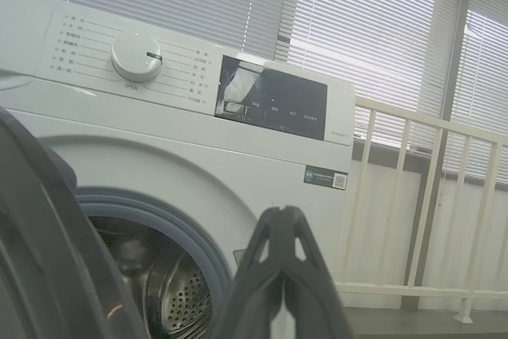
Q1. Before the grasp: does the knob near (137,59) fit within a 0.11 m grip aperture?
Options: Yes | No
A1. Yes

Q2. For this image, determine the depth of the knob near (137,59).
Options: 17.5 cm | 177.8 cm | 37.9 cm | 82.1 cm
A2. 37.9 cm

